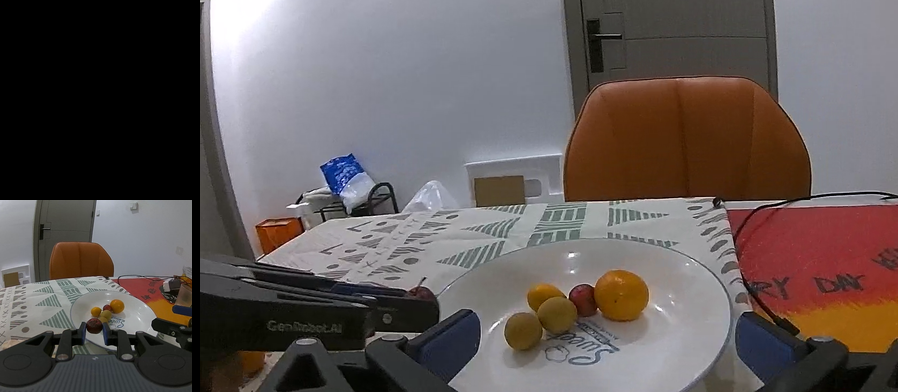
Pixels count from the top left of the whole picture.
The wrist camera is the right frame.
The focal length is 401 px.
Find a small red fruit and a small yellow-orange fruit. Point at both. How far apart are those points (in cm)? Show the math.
Small red fruit: pixel (583, 299), depth ≈ 28.6 cm
Small yellow-orange fruit: pixel (542, 295), depth ≈ 29.4 cm
Gap in the image plane ≈ 3.2 cm
Depth gap = 29.4 − 28.6 = 0.8 cm
Distance = √(gap in the image plane² + depth gap²) = √(3.2² + 0.8²) = 3.3 cm
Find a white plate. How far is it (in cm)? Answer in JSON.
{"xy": [647, 378], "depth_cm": 22.5}
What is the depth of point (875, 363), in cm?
7.1
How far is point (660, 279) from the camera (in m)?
0.298
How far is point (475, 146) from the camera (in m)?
1.758
